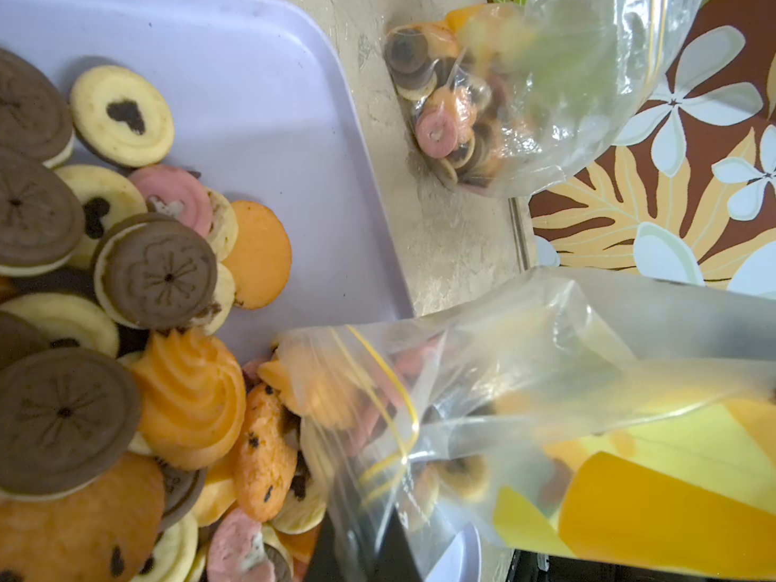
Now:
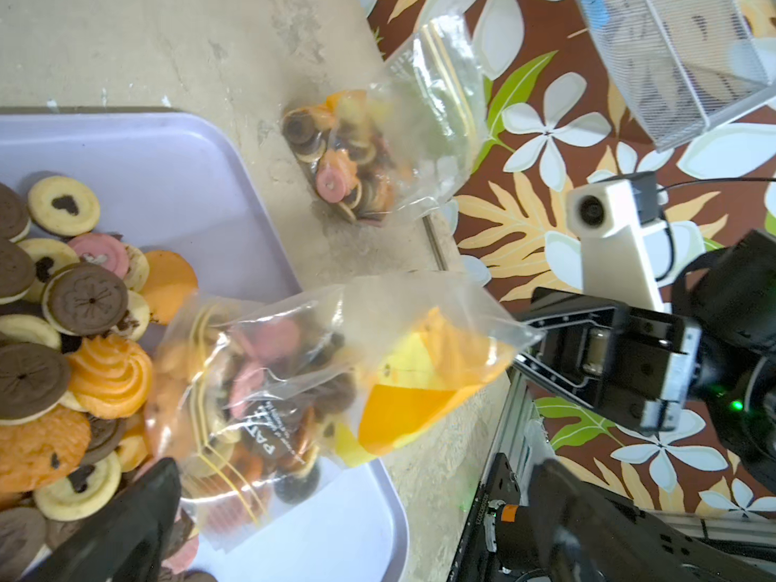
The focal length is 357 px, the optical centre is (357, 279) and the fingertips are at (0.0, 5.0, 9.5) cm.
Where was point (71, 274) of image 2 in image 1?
[140, 234]
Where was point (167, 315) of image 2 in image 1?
[255, 296]
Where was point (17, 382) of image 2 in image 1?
[57, 426]
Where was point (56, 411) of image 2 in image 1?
[115, 460]
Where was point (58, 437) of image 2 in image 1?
[120, 513]
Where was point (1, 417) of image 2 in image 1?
[31, 492]
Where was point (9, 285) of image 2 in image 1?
[44, 246]
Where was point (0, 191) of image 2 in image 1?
[29, 77]
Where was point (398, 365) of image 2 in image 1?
[650, 433]
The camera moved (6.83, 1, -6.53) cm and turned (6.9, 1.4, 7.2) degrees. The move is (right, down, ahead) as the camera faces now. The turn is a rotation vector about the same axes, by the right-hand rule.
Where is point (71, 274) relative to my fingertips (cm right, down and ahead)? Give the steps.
Match in image 1: (140, 234)
Lens distortion: small
Corrected for the turn = (140, 234) rotated by (-6.9, -1.4, -7.2) degrees = (127, 305)
Parallax in x = 127 - 71 = 56 px
Pixels from centre = 127 - 357 = -230 px
Depth = (focal length * move right - pixels from centre * move ahead) / parallax = (357 * 6.83 - (-230) * (-6.53)) / 56 = (2438.31 - 1501.9) / 56 = 936.41 / 56 = 16.7 cm
Right of the camera = (x - centre x) * depth / focal length = (71 - 357) * 16.7 / 357 = -13.4 cm
Down from the camera = (y - centre y) * depth / focal length = (274 - 279) * 16.7 / 357 = -0.2 cm
Offset = (right, down, depth) - fingertips = (-13.4, -0.2, 16.7) - (0.0, 5.0, 9.5) = (-13.4, -5.2, 7.2) cm
Between the fingers? no
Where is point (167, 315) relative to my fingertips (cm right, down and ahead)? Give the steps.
Match in image 1: (255, 296)
Lens distortion: small
Corrected for the turn = (255, 296) rotated by (-6.9, -1.4, -7.2) degrees = (250, 353)
Parallax in x = 250 - 167 = 83 px
Pixels from centre = 250 - 357 = -107 px
Depth = (focal length * move right - pixels from centre * move ahead) / parallax = (357 * 6.83 - (-107) * (-6.53)) / 83 = (2438.31 - 698.71) / 83 = 1739.6 / 83 = 21.0 cm
Right of the camera = (x - centre x) * depth / focal length = (167 - 357) * 21.0 / 357 = -11.2 cm
Down from the camera = (y - centre y) * depth / focal length = (315 - 279) * 21.0 / 357 = 2.1 cm
Offset = (right, down, depth) - fingertips = (-11.2, 2.1, 21.0) - (0.0, 5.0, 9.5) = (-11.2, -2.9, 11.5) cm
Between the fingers? no
